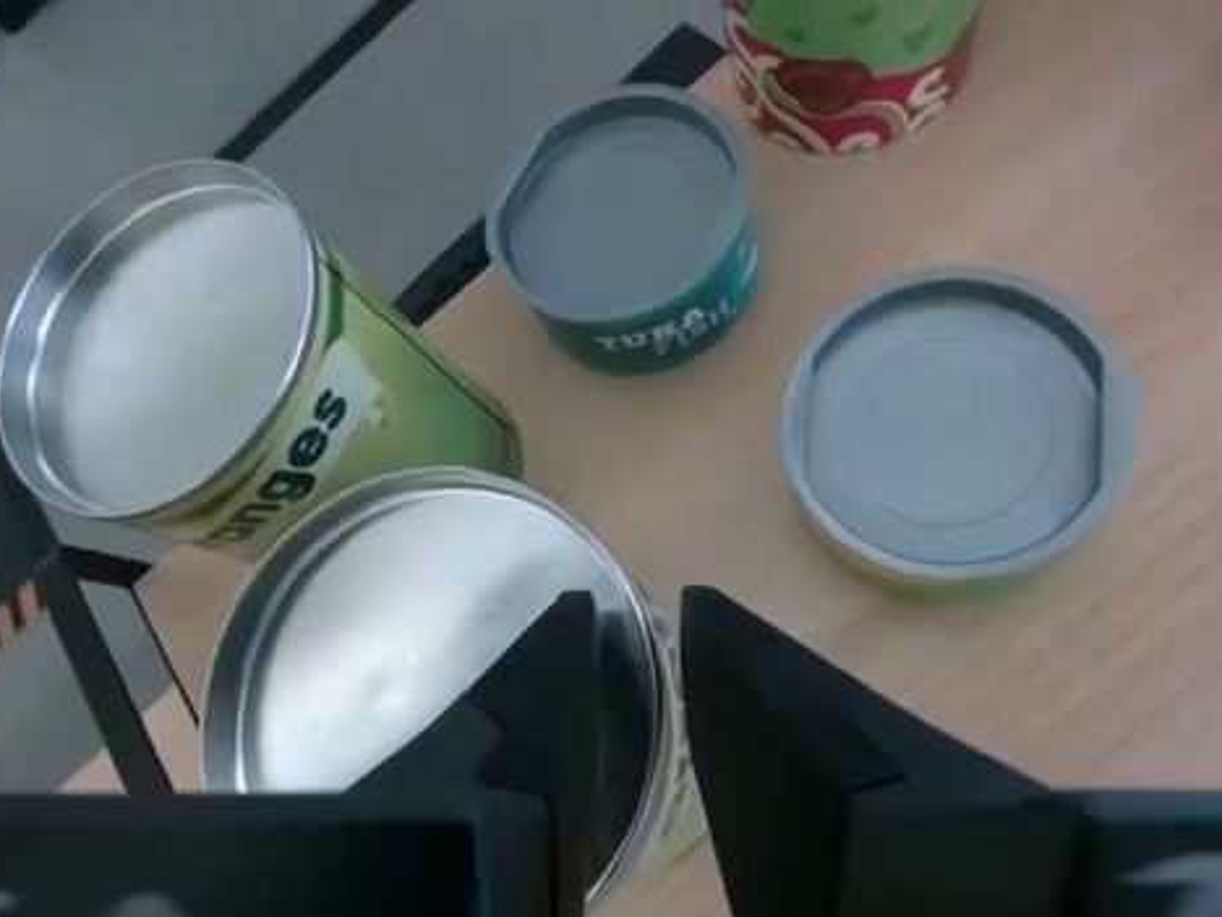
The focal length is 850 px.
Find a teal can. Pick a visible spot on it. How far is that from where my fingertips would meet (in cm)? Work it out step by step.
Where the fingertips would meet: pixel (635, 626), depth ≈ 11.0 cm
Teal can: pixel (620, 239), depth ≈ 20.7 cm
Ahead = object depth - fingertip depth = 20.7 - 11.0 = 9.7 cm
Right of the fingertips ≈ 0.5 cm
Down from the fingertips ≈ -7.8 cm
Distance = √(ahead² + right² + down²) = √(9.7² + 0.5² + (-7.8)²) = 12.5 cm
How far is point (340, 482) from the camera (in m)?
0.158
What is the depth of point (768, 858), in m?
0.073
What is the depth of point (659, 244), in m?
0.203
